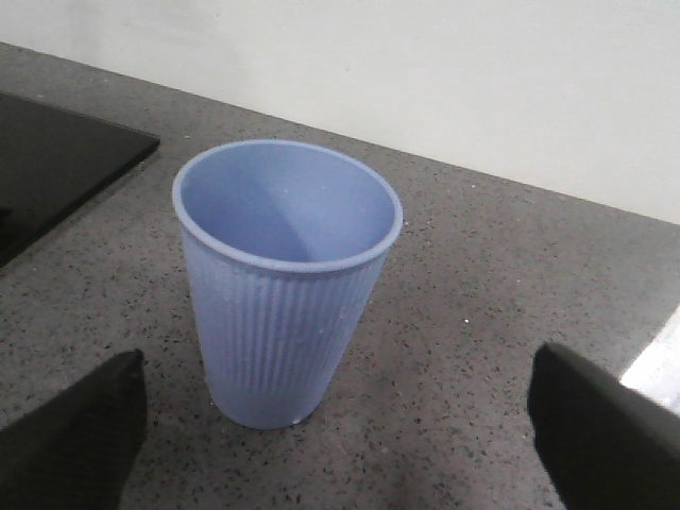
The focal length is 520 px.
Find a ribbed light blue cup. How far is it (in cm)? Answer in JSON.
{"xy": [291, 225], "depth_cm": 23.8}
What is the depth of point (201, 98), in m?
0.49
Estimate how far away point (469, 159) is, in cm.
46.3
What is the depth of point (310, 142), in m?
0.46
